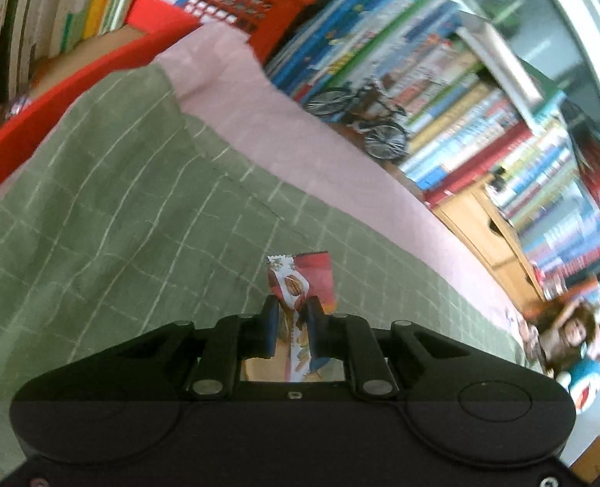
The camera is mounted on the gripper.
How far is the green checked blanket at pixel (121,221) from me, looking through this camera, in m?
About 0.158 m from the camera.

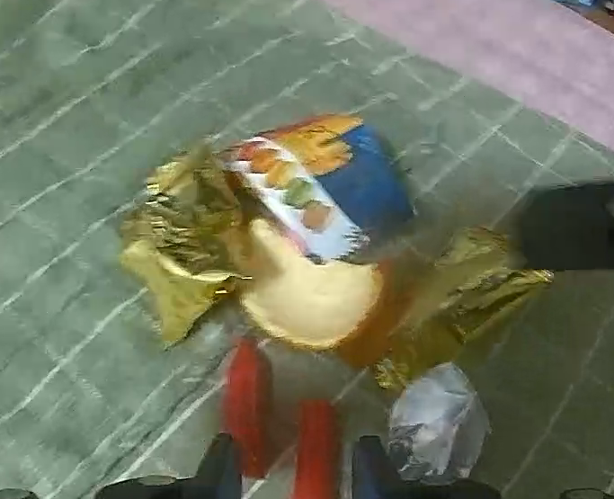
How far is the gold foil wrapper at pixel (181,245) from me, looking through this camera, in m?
About 0.209 m from the camera.

